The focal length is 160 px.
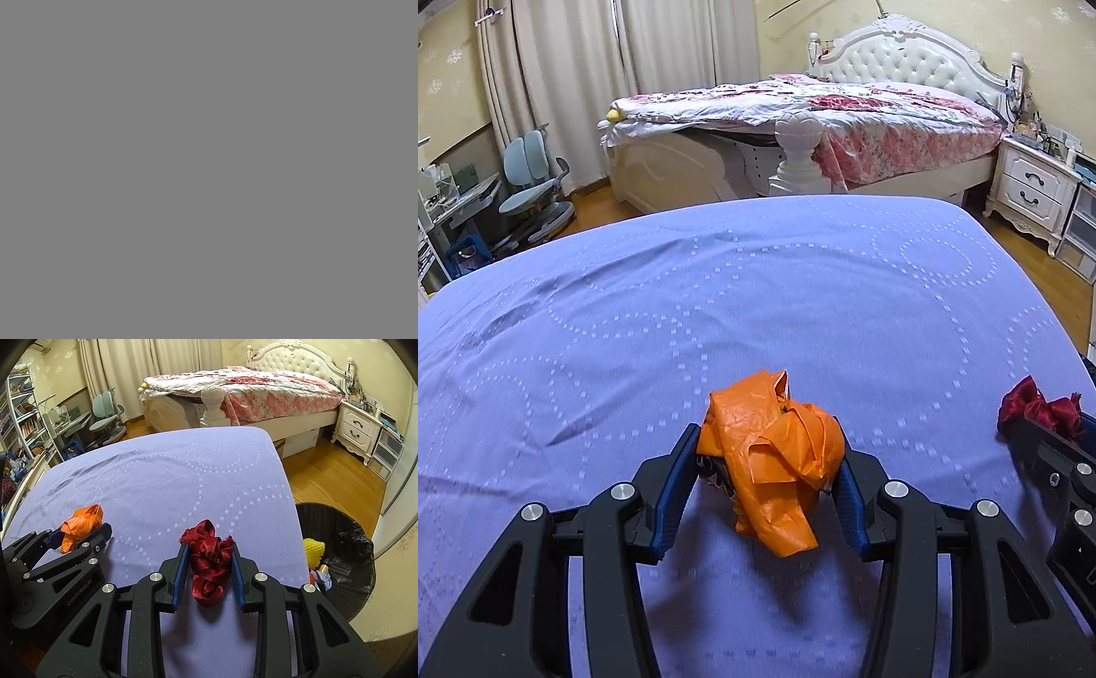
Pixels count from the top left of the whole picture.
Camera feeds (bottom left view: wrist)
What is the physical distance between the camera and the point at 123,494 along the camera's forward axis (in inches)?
7.48

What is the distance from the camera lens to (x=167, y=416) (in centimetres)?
112.2

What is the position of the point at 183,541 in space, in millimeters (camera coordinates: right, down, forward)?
(-19, 25, 114)

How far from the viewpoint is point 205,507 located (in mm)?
157

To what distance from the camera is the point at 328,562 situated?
0.29 meters

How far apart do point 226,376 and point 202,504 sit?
1.10 metres

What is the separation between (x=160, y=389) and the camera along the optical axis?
0.89 metres

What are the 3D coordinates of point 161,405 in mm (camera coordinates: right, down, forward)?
(-398, -845, 1098)

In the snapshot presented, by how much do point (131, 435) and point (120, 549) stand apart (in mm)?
2316

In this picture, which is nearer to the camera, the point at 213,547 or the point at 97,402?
the point at 213,547

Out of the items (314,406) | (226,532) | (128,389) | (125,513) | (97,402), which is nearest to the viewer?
(226,532)

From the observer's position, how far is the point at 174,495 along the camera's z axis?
0.573 ft

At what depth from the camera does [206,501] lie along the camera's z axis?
6.40 inches

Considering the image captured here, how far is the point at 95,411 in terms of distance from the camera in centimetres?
159.8

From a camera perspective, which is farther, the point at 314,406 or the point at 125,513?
the point at 314,406

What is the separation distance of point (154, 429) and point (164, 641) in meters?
2.25

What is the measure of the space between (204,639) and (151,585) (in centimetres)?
6.0
